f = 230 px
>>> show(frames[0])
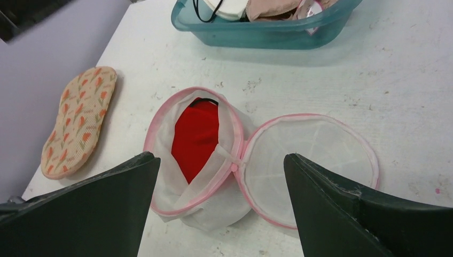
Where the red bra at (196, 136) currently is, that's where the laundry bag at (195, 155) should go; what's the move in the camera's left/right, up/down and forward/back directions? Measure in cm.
0.1 centimetres to the right, 2.7 centimetres up, 1.3 centimetres forward

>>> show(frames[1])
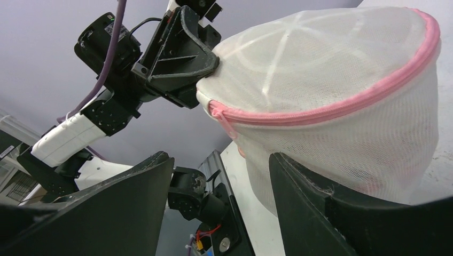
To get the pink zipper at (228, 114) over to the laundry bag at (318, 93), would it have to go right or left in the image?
right

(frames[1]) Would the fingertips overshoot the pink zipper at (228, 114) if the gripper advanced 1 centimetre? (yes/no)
no

